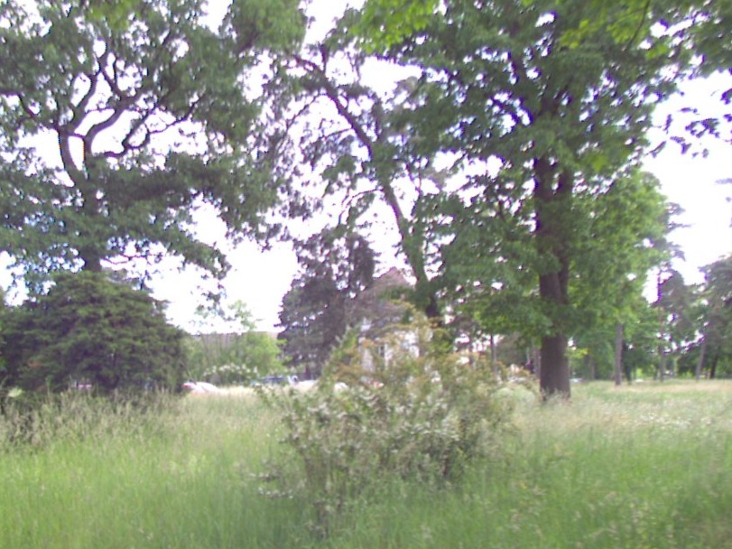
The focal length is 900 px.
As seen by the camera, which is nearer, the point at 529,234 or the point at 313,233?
the point at 529,234

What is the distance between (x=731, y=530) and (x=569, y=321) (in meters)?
29.2

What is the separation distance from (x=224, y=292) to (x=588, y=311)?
510 inches

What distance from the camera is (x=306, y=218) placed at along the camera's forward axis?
37.7m

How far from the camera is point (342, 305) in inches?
1508

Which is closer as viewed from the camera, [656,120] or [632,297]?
[656,120]

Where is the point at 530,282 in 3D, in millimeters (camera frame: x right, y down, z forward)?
(5798, 361, 35031)

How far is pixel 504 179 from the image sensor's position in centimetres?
3567

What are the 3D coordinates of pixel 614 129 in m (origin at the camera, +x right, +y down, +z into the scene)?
(1.69, -0.96, 6.95)

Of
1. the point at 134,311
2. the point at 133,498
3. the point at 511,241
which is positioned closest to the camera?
the point at 133,498

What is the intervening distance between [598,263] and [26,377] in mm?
22089

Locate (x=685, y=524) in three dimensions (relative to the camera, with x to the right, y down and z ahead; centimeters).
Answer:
(239, 187, 734)

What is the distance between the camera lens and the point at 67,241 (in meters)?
18.7

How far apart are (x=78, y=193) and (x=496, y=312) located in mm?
16213

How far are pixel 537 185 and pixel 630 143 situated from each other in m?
30.8

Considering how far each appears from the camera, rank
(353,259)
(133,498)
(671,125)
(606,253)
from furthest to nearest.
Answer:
1. (353,259)
2. (606,253)
3. (133,498)
4. (671,125)

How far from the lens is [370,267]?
1515 inches

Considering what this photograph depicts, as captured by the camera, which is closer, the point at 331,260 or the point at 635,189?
the point at 635,189

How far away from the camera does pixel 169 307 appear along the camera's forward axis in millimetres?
16462

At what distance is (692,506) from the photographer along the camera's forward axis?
316 inches

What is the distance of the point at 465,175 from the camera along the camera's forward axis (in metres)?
33.9

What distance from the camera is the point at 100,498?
23.3ft

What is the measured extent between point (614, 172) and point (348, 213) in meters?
9.29
